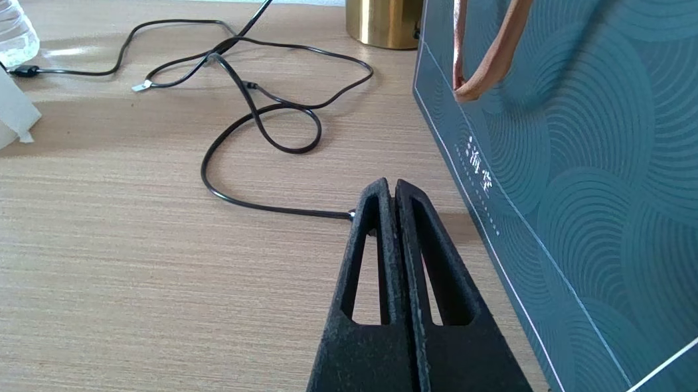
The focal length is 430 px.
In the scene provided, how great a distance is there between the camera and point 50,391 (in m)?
0.226

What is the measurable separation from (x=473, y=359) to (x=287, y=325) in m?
0.193

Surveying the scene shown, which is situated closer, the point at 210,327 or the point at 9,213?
the point at 210,327

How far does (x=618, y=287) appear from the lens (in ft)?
0.541

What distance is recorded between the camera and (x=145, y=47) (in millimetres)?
493

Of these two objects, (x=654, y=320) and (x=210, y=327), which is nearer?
(x=654, y=320)

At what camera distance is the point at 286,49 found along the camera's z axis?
485mm

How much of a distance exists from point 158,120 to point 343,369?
0.379 m

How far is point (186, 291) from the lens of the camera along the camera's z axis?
26.9 centimetres

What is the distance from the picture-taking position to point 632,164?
15.0cm

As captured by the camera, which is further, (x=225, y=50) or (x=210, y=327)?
(x=225, y=50)

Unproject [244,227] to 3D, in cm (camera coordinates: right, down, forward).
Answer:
(-7.4, 2.3, 30.6)

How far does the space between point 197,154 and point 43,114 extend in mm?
171

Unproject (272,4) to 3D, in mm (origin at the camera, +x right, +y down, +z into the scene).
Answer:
(-99, -250, 567)

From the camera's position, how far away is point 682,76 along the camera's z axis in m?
0.126

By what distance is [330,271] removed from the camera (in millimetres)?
277

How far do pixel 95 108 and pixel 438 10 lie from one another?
325 mm
